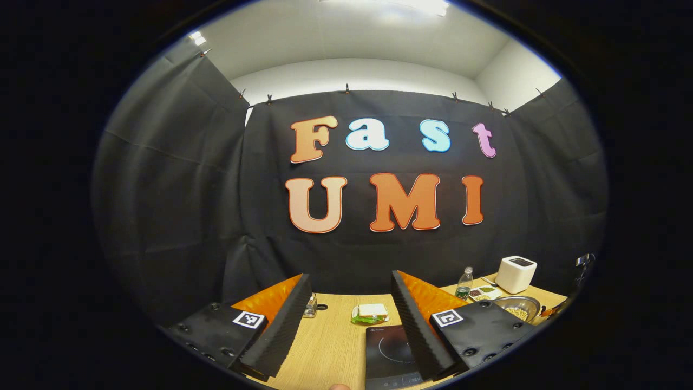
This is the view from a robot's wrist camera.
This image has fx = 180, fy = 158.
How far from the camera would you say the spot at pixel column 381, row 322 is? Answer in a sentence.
Relative to the camera, the spot at pixel column 381, row 322 sits at a depth of 47.1 cm.
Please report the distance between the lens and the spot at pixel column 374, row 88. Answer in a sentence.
From where the picture was taken, the spot at pixel column 374, row 88 is about 106.1 cm away.
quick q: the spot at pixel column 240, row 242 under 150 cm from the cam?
yes
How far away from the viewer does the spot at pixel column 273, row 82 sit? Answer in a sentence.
The z-distance from the camera to the spot at pixel column 273, row 82 is 114.0 cm.
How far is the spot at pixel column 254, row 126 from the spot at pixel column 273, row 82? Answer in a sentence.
distance from the spot at pixel column 254, row 126 to the spot at pixel column 273, row 82 is roughly 69.1 cm
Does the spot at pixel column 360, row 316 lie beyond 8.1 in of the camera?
yes
